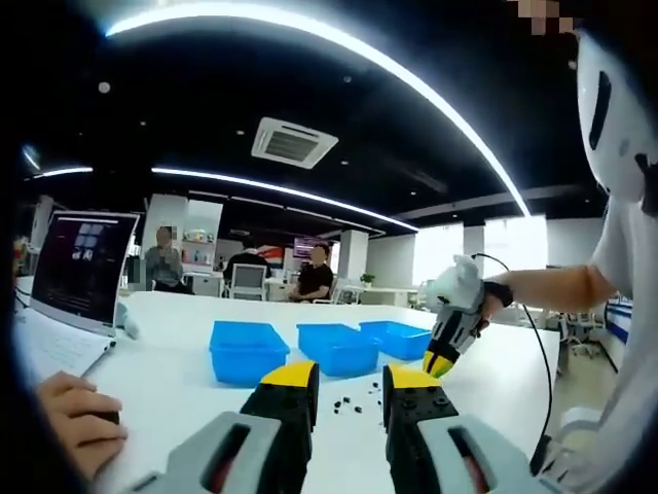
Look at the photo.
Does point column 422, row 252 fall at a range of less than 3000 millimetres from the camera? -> no
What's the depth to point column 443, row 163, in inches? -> 105 inches
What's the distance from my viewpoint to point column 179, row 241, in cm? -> 318 centimetres
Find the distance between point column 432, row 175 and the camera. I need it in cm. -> 308 centimetres
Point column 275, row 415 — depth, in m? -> 0.06 metres
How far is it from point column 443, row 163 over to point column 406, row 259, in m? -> 2.66 metres
